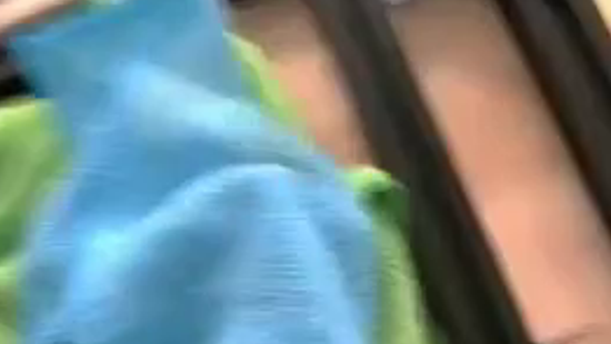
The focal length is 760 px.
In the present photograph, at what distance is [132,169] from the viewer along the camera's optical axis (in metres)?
0.202

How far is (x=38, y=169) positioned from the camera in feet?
0.783

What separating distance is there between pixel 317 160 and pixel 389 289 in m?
0.041

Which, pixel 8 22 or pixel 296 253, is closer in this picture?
pixel 296 253

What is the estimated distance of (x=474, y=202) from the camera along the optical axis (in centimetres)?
22.6

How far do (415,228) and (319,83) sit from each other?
0.058m

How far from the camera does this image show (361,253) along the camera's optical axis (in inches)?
7.34

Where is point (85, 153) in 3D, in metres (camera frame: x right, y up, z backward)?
(-0.062, 0.005, -0.211)

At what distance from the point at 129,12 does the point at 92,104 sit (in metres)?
0.029

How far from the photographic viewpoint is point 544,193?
0.761ft

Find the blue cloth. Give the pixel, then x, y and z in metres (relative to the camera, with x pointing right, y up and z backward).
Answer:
(246,281), at (-0.013, -0.025, -0.169)

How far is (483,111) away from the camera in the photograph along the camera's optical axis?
24.1cm

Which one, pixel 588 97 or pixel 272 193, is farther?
pixel 588 97

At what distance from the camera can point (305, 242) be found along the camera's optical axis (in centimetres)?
17.2

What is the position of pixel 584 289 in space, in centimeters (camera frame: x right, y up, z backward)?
(8.0, -3.4, -22.3)

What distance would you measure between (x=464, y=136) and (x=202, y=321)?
0.108 metres

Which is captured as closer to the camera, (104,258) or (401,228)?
(104,258)

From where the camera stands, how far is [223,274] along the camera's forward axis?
17.3 cm
